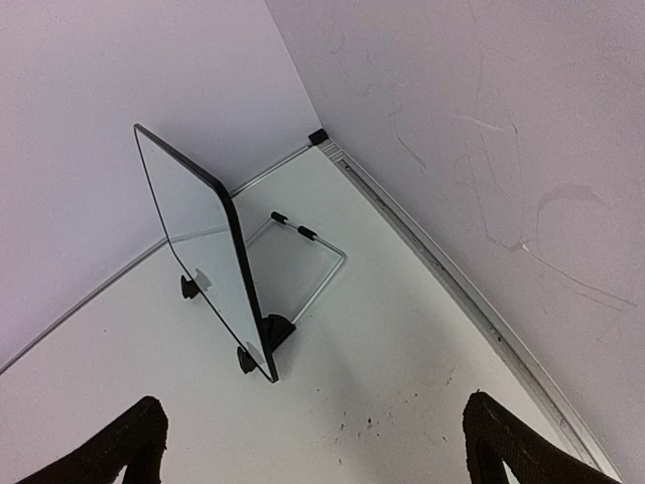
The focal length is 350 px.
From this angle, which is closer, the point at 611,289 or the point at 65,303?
the point at 611,289

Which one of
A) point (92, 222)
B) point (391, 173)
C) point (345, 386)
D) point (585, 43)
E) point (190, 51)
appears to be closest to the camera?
point (585, 43)

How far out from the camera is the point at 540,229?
0.603 ft

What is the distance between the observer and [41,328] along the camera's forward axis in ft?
1.969

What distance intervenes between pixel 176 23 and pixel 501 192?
45.8cm

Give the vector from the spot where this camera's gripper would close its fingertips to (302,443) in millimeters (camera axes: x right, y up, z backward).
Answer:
(-14, -138, -200)

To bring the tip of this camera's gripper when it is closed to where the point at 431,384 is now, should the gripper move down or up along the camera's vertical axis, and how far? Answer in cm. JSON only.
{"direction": "down", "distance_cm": 7.6}

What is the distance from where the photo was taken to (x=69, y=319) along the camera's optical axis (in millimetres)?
565

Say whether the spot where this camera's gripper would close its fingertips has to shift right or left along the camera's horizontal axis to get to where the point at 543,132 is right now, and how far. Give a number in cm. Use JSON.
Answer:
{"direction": "right", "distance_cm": 11.0}

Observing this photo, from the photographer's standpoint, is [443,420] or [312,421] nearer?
[443,420]

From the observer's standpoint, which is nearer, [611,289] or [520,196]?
[611,289]

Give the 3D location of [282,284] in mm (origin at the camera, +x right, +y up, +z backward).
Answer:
(-39, -49, -418)

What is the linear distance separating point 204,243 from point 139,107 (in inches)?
12.45

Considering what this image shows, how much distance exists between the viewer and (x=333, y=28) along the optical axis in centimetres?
29.3

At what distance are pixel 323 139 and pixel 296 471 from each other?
500mm

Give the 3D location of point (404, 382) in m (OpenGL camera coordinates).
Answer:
(0.082, -0.128, -0.296)

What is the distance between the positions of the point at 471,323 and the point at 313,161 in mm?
347

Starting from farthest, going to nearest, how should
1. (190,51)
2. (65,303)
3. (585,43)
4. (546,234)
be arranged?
(65,303)
(190,51)
(546,234)
(585,43)

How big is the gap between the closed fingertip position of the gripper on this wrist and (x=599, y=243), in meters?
0.158

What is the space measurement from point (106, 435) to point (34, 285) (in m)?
0.703

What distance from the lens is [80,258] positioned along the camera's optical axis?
0.556 metres

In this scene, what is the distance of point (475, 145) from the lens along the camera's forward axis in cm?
20.6

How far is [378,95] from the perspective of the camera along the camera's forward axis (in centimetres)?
30.2

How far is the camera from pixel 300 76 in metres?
0.484

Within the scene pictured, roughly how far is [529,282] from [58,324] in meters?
0.790

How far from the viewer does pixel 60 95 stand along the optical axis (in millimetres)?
378

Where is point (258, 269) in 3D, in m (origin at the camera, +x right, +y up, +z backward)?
(-0.074, -0.033, -0.447)
